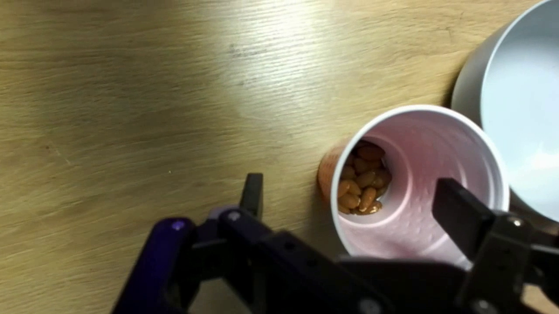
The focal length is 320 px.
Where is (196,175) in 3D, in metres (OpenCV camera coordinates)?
(-0.075, 0.015, 0.278)

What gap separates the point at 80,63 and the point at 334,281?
0.286 meters

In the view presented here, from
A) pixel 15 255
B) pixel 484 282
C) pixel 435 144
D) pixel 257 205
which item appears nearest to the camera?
pixel 484 282

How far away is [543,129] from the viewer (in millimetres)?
299

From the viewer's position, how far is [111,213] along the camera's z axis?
0.272 m

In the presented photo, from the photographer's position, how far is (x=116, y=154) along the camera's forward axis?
0.892 feet

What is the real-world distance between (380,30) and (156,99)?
20.8 cm

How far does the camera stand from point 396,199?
25.7cm

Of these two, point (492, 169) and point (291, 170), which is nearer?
point (492, 169)

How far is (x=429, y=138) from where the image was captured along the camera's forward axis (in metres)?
0.205

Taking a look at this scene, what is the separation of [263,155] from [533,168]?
0.248 meters

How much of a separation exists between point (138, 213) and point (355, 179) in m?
0.185

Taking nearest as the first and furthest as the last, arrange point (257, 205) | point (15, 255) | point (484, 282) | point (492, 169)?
1. point (484, 282)
2. point (257, 205)
3. point (492, 169)
4. point (15, 255)

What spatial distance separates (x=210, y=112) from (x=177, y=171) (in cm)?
5.9

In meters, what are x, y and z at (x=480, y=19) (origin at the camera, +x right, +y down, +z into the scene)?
(0.185, -0.130, 0.299)

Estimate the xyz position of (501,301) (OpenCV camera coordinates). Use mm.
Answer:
(48, 32, 71)

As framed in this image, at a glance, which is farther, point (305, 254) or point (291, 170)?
point (291, 170)

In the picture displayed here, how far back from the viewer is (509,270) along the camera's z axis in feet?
0.276

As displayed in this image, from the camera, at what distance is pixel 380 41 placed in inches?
11.46

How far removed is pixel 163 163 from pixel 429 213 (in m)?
0.214

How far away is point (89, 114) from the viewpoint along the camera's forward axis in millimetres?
270

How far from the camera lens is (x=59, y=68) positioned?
0.267m

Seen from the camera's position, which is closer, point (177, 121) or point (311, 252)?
point (311, 252)
